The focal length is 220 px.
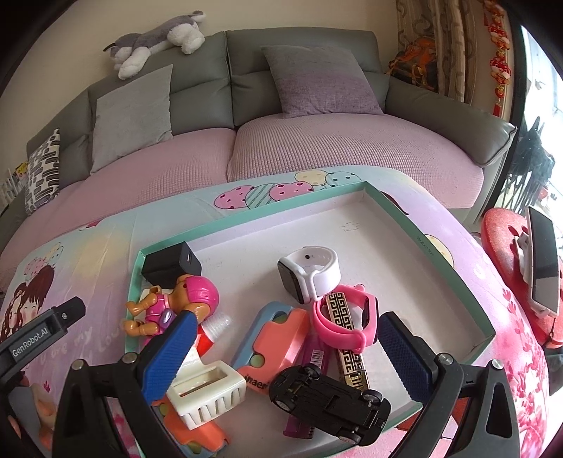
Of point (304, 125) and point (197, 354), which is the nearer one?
point (197, 354)

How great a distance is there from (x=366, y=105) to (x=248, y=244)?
0.77 m

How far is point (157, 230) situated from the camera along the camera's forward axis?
272mm

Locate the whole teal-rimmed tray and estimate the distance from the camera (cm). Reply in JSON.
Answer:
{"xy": [399, 270], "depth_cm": 19.0}

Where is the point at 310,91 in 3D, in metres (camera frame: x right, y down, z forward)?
(0.086, -0.546, 0.605)

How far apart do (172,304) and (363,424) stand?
151 millimetres

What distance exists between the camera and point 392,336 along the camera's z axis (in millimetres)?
87

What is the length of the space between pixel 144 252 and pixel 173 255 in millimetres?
67

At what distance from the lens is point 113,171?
50.7 cm

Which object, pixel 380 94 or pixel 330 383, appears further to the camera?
pixel 380 94

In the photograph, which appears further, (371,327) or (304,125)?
(304,125)

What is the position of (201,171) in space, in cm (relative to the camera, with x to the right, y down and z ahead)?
(-18.5, -17.2, 43.2)

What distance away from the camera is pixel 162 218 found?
29.1 centimetres

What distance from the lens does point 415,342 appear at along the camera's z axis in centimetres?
7.3

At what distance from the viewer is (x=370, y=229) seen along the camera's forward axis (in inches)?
9.05

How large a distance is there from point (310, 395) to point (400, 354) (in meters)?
0.06

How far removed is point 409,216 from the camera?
24.3 cm

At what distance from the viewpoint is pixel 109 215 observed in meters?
0.35
